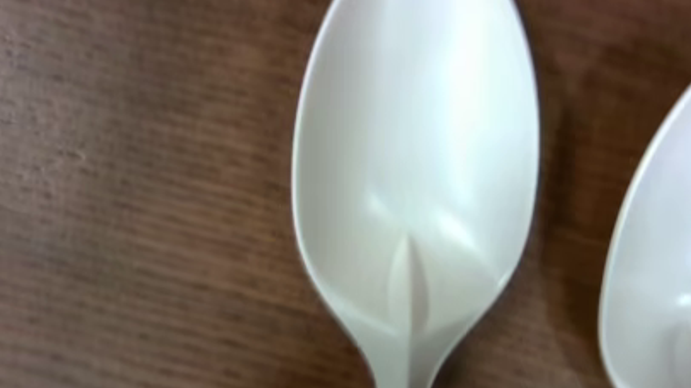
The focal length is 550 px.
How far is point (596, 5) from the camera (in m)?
0.09
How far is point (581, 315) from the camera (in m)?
0.10
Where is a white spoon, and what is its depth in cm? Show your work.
Position in the image: (416, 138)
Opposite edges: (310, 272), (511, 272)
Size in pixels = 511 - 310 = 201 px
Physical size: about 3.1 cm
Distance = focal length * physical size / size in pixels = 550 * 3.1 / 201 = 8.5 cm
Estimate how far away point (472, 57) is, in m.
0.08
